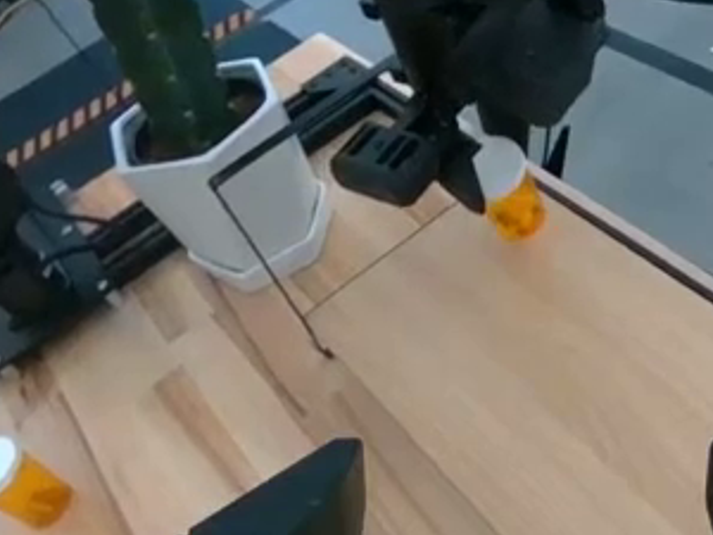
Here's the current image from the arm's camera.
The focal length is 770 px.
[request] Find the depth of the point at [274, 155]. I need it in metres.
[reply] 0.623 m
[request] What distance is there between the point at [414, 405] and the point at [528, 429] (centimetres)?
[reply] 7.8 cm
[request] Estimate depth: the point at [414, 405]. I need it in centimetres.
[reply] 49.2 cm
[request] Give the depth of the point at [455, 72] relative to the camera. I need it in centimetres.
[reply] 39.9 cm
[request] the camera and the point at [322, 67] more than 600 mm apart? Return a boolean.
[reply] True
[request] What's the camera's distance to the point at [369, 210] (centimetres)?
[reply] 69.9 cm
